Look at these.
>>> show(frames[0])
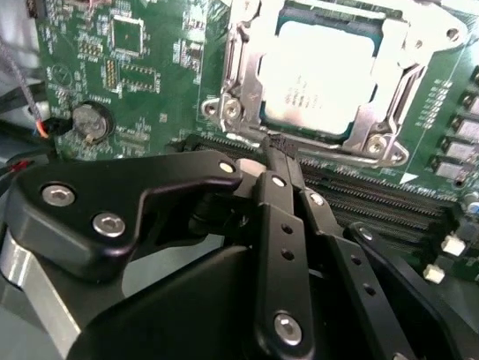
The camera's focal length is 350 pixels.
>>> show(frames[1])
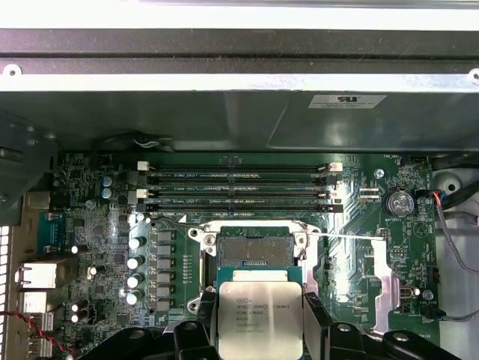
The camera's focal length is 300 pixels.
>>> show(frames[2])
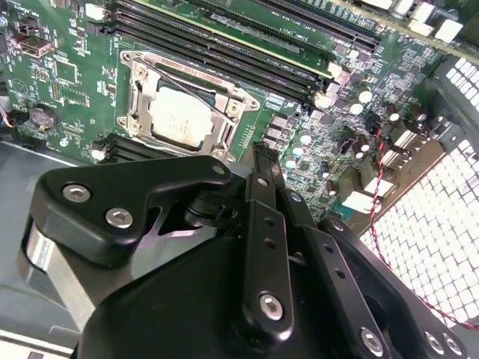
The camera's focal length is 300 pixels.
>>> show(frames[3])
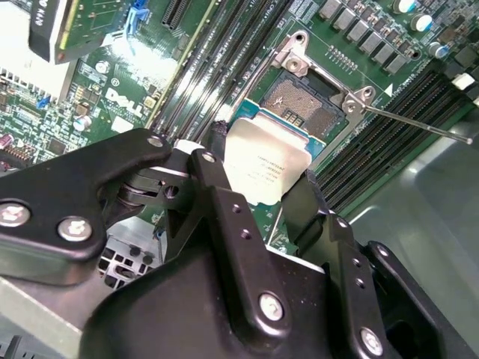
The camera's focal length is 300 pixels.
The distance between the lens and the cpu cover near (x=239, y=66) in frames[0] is 15.5 centimeters.
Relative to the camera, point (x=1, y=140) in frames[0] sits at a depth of 23.7 centimeters.
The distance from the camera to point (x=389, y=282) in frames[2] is 9.8 centimeters.
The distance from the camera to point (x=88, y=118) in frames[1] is 15.7 centimeters.
